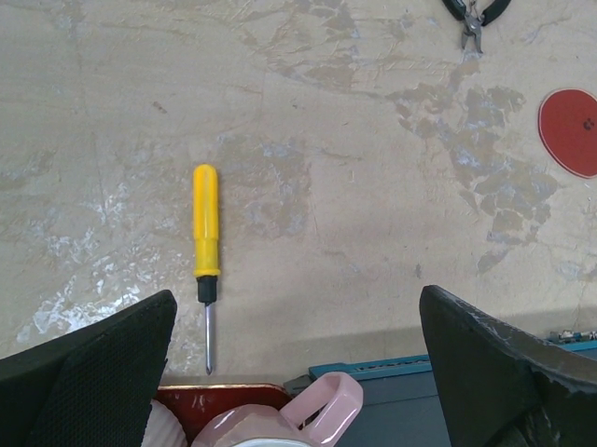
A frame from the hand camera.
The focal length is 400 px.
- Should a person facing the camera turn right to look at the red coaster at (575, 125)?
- No
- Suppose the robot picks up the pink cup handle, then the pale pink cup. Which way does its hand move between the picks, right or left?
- Left
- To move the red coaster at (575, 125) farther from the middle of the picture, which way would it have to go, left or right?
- Right
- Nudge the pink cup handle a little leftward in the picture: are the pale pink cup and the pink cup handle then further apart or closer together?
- Closer together
